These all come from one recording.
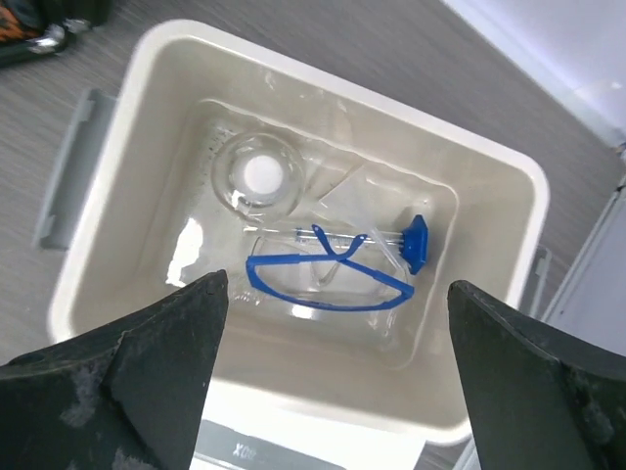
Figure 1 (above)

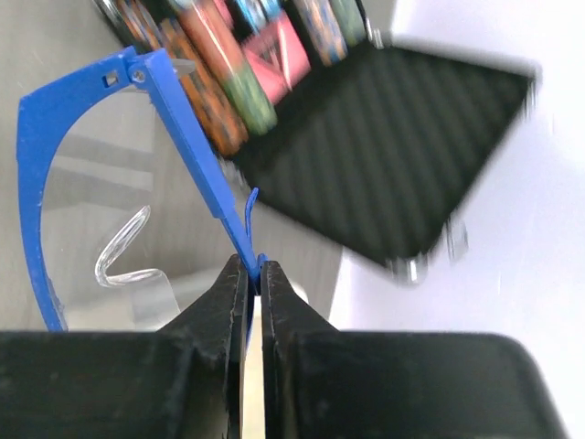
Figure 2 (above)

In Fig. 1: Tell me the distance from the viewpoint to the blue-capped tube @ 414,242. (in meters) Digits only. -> 0.392
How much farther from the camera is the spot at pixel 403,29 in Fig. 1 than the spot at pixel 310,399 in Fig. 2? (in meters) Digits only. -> 0.393
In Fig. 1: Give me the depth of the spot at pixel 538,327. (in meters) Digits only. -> 0.093
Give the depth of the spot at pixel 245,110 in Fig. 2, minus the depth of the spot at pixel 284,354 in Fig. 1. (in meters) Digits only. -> 0.073
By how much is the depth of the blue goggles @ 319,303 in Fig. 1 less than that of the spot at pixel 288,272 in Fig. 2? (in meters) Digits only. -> 0.144
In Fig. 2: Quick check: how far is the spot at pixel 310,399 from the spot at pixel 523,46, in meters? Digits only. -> 0.602
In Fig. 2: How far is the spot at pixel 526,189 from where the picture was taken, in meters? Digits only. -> 0.488
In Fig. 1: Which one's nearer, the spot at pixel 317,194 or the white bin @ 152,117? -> white bin @ 152,117
